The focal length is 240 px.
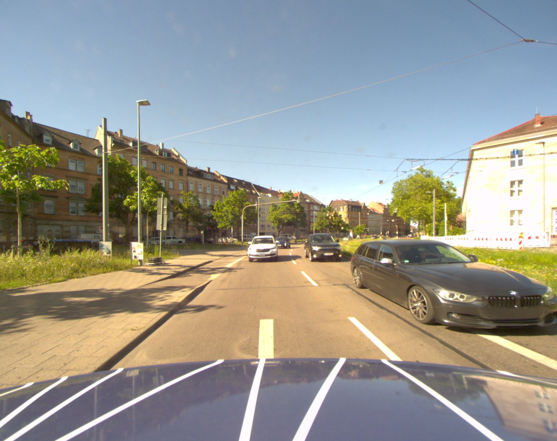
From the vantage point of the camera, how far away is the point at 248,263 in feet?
48.5

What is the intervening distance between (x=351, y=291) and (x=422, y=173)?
63.8m

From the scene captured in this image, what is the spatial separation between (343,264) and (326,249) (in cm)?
124

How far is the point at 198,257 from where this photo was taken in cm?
1828

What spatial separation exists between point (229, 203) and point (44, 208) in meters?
28.7

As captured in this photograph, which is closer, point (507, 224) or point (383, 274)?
point (383, 274)

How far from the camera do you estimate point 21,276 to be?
735cm

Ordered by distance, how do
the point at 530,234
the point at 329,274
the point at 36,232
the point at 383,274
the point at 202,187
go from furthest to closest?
1. the point at 202,187
2. the point at 36,232
3. the point at 530,234
4. the point at 329,274
5. the point at 383,274

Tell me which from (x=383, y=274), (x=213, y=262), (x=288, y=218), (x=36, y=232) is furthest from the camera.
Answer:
(x=288, y=218)

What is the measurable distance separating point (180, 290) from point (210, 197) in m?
56.4

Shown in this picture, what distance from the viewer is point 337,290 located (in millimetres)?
7152

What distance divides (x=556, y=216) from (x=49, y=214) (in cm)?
6649

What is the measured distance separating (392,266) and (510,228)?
35.1m

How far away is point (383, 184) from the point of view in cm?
2024

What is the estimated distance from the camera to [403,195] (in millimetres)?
61599

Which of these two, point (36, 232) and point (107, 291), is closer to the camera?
point (107, 291)

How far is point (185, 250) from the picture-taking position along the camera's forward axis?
85.0 ft

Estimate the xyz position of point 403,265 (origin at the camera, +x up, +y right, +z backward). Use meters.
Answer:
(-1.09, 2.92, -5.74)

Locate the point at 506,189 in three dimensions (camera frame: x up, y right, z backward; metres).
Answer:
(3.56, 27.33, -30.97)

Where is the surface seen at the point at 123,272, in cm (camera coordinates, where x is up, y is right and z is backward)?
(-236, -708, -1011)

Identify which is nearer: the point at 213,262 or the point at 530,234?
the point at 213,262

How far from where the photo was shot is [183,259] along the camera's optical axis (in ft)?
53.6

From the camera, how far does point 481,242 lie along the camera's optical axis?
73.4ft
